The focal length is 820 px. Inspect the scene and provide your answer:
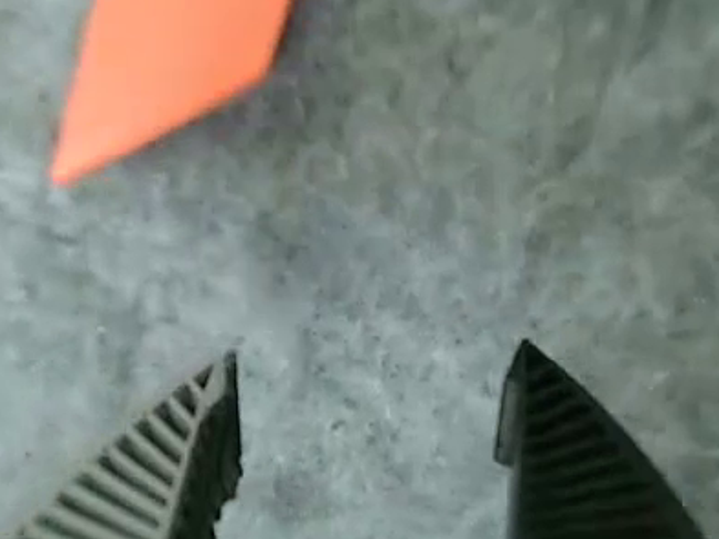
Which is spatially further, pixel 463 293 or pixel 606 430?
pixel 463 293

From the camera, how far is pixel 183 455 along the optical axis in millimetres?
99

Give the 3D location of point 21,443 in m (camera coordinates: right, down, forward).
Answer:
(-0.059, 0.030, 0.143)

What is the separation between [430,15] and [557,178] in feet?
0.107

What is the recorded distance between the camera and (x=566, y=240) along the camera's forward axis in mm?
136

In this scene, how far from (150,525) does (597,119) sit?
0.292ft

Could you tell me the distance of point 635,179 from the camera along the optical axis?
134mm

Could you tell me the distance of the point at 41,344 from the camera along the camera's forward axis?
13.7 centimetres

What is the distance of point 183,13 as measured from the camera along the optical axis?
113mm

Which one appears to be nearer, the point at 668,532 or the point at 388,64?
the point at 668,532

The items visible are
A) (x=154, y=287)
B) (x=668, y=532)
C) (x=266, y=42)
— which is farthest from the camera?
(x=154, y=287)

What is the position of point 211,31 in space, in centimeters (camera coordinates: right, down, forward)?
(-2.1, -3.3, 11.4)

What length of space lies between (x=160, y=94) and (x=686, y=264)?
0.290 feet

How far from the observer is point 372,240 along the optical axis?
0.442ft

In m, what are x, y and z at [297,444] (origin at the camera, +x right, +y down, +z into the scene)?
(-0.011, 0.031, 0.146)

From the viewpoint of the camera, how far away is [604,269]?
0.454ft

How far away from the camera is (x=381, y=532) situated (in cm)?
15.3

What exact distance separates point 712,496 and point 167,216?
0.110 meters

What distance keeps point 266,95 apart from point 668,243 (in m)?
0.070

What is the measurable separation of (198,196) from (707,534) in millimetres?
111

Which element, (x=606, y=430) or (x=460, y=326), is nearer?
(x=606, y=430)

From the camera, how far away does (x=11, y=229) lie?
131mm

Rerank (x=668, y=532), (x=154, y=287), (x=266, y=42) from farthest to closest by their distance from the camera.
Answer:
(x=154, y=287)
(x=266, y=42)
(x=668, y=532)
